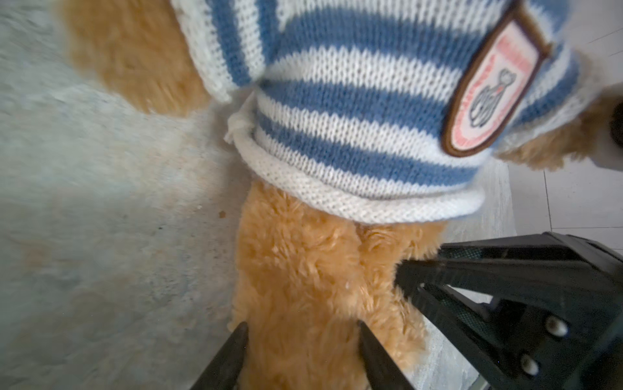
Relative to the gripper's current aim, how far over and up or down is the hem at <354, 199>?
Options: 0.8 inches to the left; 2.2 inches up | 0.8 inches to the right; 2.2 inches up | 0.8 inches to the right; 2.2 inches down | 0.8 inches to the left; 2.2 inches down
0.8 inches to the right; 2.2 inches up
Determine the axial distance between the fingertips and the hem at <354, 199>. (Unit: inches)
0.4 inches
